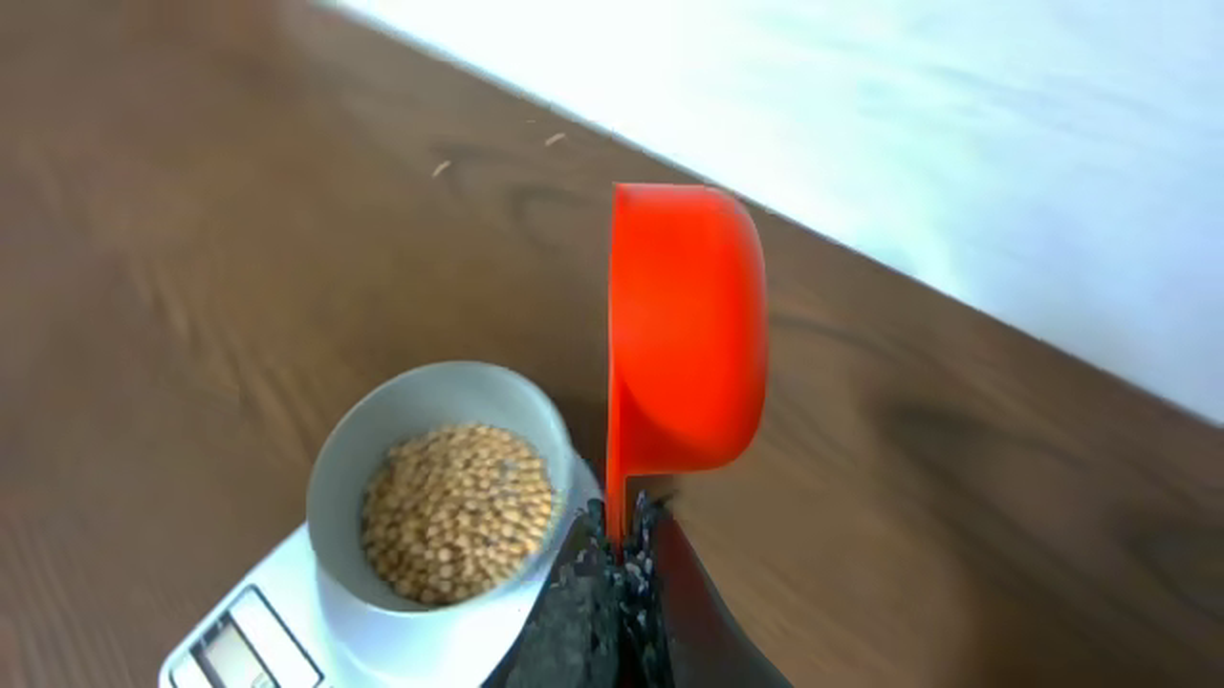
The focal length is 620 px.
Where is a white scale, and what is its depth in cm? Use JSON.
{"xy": [261, 643], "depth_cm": 30.8}
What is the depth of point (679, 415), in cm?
9.9
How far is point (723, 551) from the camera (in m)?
0.33
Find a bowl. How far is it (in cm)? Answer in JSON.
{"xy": [452, 392], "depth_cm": 32.2}
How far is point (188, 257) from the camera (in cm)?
49.8
